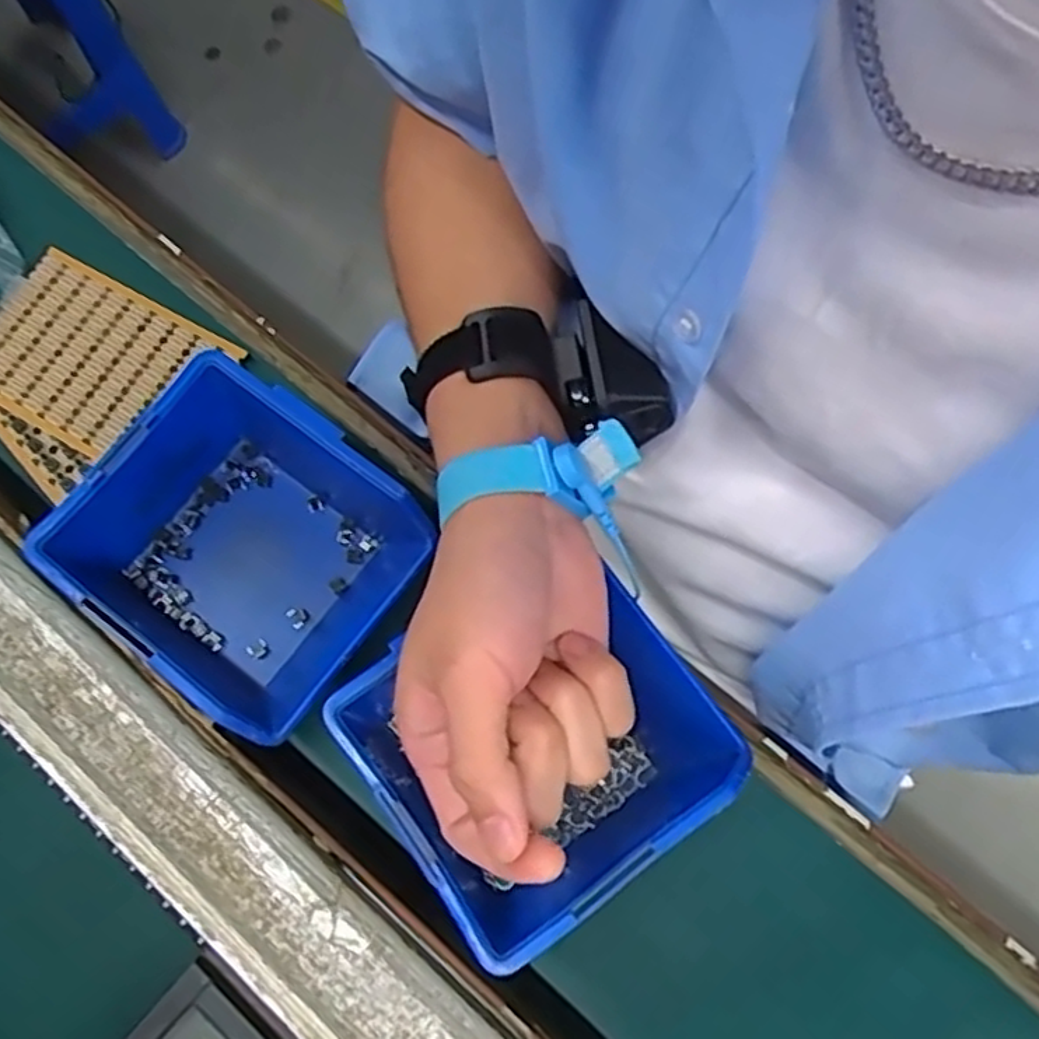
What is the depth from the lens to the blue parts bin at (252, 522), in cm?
39.0
